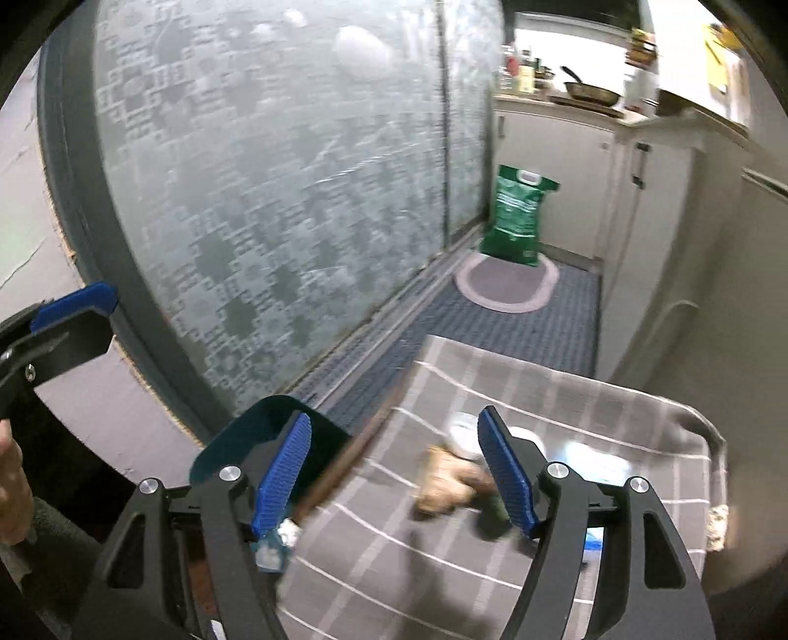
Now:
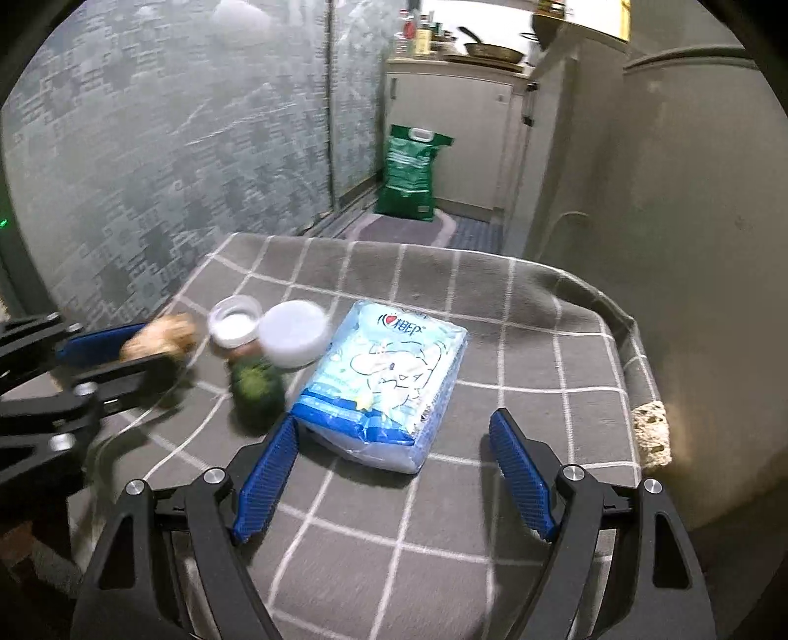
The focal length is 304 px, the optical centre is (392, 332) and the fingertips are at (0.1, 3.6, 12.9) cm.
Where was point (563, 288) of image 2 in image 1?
[688, 421]
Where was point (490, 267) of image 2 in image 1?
[650, 408]
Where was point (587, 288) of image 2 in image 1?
[702, 419]
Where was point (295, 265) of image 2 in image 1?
[505, 385]
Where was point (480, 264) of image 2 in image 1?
[644, 405]
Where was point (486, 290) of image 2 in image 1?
[644, 426]
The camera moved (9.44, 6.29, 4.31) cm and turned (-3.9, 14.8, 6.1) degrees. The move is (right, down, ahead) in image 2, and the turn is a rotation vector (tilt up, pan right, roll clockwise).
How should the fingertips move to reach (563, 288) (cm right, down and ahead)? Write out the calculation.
Same point in image 1: (688, 421)
Lens distortion: too large to triangulate
Depth by eye: about 15.9 cm
Right of the camera: about 10.1 cm
Down from the camera: about -2.6 cm
Offset = (right, down, depth) - fingertips = (10.1, -2.6, 15.9) - (0.1, 3.6, 12.9) = (10.0, -6.2, 3.0) cm
Between the fingers? no
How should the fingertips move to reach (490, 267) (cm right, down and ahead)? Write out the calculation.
Same point in image 1: (650, 408)
Lens distortion: too large to triangulate
Depth by eye: about 16.3 cm
Right of the camera: about 5.5 cm
Down from the camera: about -3.7 cm
Offset = (right, down, depth) - fingertips = (5.5, -3.7, 16.3) - (0.1, 3.6, 12.9) = (5.4, -7.3, 3.4) cm
Between the fingers? no
